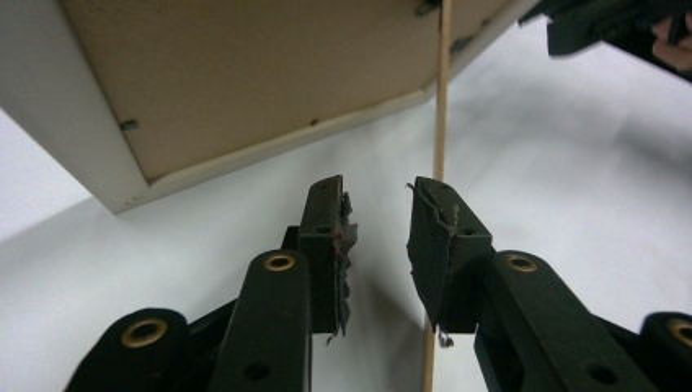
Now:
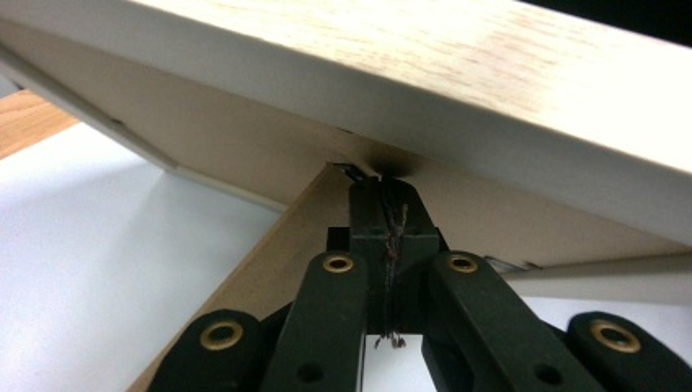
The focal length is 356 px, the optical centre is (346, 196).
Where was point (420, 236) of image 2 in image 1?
on the gripper
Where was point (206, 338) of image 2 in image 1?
on the gripper
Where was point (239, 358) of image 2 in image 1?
on the gripper
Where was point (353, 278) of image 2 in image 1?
on the gripper
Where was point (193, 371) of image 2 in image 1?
on the gripper
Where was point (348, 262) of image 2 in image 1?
on the gripper
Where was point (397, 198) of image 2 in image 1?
on the gripper
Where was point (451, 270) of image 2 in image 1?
on the gripper
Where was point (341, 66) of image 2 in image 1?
out of view
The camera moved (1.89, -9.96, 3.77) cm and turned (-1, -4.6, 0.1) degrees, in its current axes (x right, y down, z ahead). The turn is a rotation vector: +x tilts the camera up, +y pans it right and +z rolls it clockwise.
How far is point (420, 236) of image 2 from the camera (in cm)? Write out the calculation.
In image 1: it moves with the camera, so can't triangulate
Depth by eye ≈ 8.2 cm
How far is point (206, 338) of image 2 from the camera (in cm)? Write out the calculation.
In image 1: it moves with the camera, so can't triangulate
Depth by eye ≈ 5.8 cm
